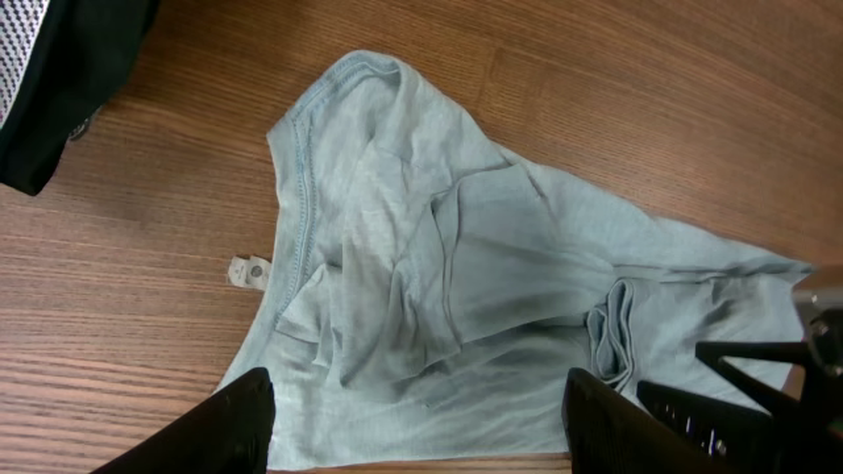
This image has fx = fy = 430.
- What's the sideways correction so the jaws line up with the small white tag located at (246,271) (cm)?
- Left by 9.7 cm
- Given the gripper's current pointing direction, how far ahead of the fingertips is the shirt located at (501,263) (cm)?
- 17.8 cm
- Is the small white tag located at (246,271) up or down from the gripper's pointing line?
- Down
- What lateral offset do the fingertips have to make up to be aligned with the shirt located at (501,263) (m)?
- Right by 0.052 m
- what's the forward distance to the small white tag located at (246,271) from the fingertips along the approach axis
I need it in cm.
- 13.3 cm
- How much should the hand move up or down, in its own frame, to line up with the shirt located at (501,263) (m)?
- Down by 0.068 m
